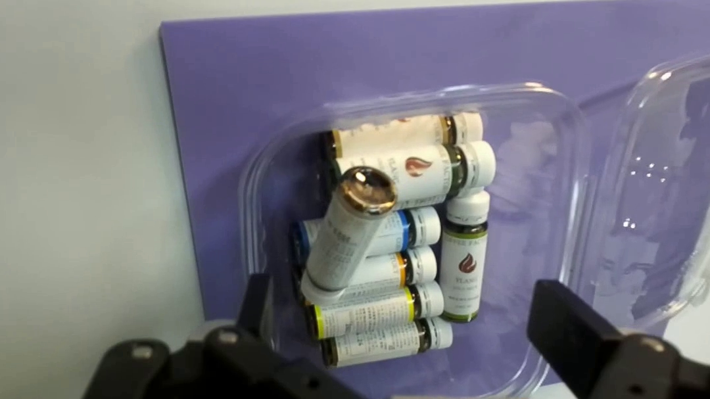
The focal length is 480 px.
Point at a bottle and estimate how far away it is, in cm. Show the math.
Pixel: (394, 342)
Opposite edges: (322, 355), (452, 329)
Size in pixels = √((452 - 322)² + (355 - 329)²) = 133 px
True size ≈ 8.1 cm
Depth = focal length · true size / size in pixels = 480 · 8.1 / 133 = 29.2 cm
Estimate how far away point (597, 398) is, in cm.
9.0
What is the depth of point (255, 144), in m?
0.237
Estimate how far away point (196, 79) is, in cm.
21.9
